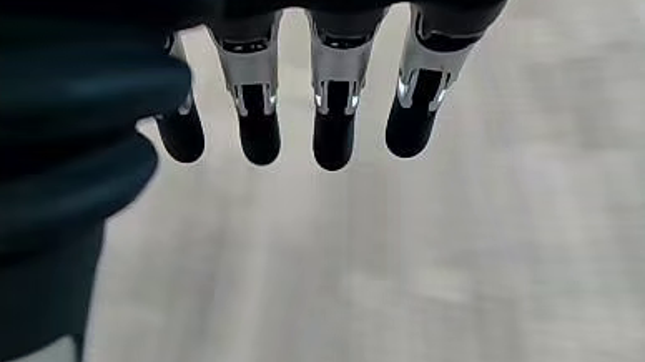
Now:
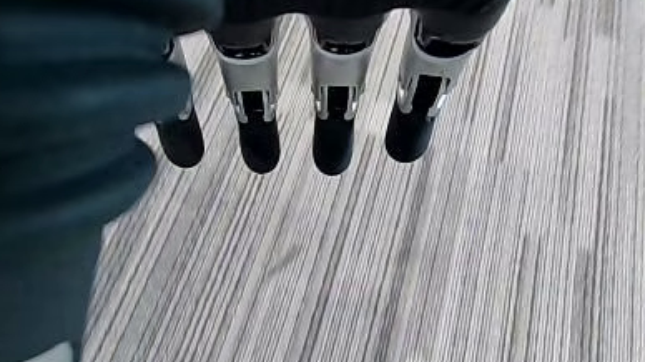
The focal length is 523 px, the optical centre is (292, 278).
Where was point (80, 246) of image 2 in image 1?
on the gripper
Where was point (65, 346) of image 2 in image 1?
on the gripper
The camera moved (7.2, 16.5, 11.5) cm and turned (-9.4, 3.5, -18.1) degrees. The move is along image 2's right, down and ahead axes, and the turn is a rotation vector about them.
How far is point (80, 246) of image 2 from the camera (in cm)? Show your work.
In image 1: it moves with the camera, so can't triangulate
Depth by eye ≈ 6.2 cm
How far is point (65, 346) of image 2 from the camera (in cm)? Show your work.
In image 1: it moves with the camera, so can't triangulate
Depth by eye ≈ 6.8 cm
